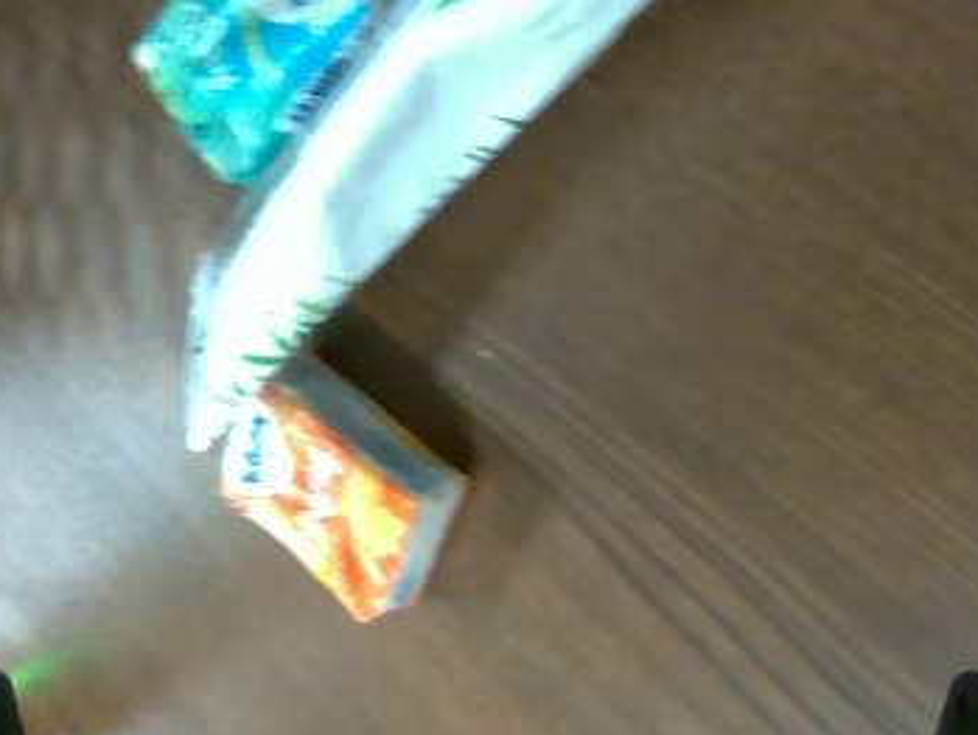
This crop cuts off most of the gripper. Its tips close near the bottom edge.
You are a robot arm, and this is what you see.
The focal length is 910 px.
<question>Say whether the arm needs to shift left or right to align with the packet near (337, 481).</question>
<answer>Left, no doubt.</answer>
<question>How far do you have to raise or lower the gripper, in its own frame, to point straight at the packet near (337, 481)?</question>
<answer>Shift 0.062 m down.</answer>
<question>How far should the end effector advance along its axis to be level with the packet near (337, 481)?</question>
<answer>It's 0.156 m.</answer>
